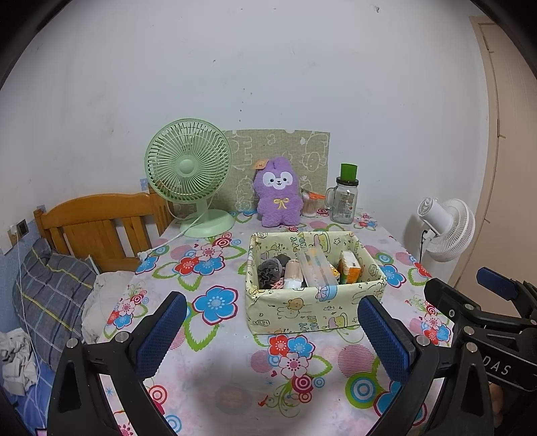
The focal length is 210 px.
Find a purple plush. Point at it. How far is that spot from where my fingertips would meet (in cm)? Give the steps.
Where the fingertips would meet: pixel (270, 288), depth ~ 13.1 cm
Purple plush: pixel (277, 193), depth ~ 59.3 cm
Ahead = object depth - fingertip depth = 59.3 - 13.1 = 46.2 cm
Right of the fingertips ~ 2.0 cm
Down from the fingertips ~ -15.5 cm
Distance = sqrt(ahead**2 + right**2 + down**2) = sqrt(46.2**2 + 2.0**2 + (-15.5)**2) = 48.8 cm
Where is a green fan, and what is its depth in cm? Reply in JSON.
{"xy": [188, 168], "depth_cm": 42.4}
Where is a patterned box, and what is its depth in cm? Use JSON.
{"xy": [302, 312], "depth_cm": 25.7}
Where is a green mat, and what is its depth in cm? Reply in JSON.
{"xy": [285, 144], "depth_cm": 63.8}
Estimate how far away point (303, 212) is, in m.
0.68
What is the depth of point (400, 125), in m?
0.61
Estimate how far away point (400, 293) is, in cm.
35.0
